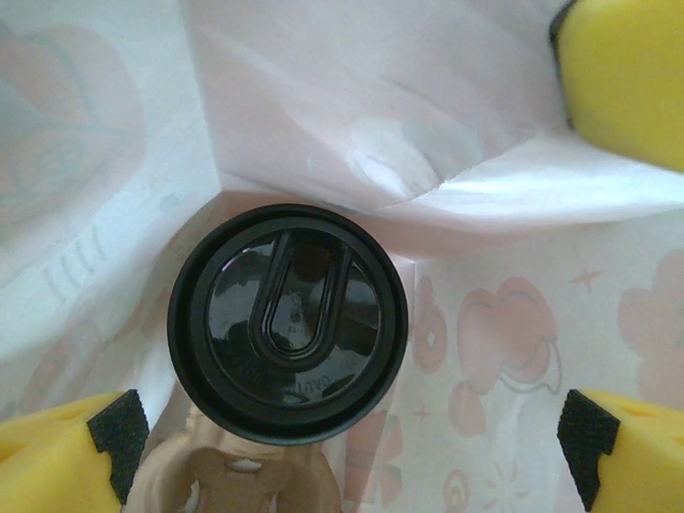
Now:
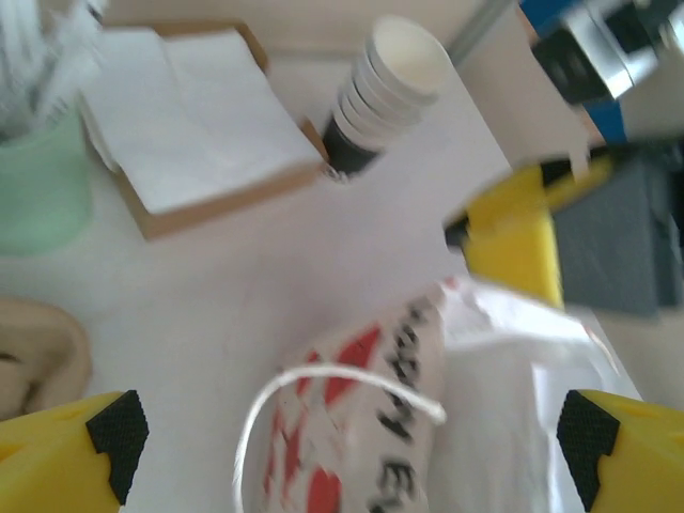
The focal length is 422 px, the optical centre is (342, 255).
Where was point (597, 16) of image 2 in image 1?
out of view
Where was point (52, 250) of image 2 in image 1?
out of view
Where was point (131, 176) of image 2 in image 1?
out of view
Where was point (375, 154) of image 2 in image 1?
out of view
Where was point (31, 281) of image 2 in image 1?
out of view
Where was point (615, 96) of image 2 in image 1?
moved
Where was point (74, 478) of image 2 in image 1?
on the gripper
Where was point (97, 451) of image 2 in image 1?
on the gripper
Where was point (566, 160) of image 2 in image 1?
moved
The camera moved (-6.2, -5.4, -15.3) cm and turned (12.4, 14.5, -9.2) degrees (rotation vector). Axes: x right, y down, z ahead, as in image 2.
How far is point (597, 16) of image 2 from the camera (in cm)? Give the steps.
Match in image 1: out of view, so can't triangulate
Estimated depth ≈ 16.6 cm
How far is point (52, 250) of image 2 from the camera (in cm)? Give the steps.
Match in image 1: out of view, so can't triangulate
Estimated depth ≈ 37.2 cm
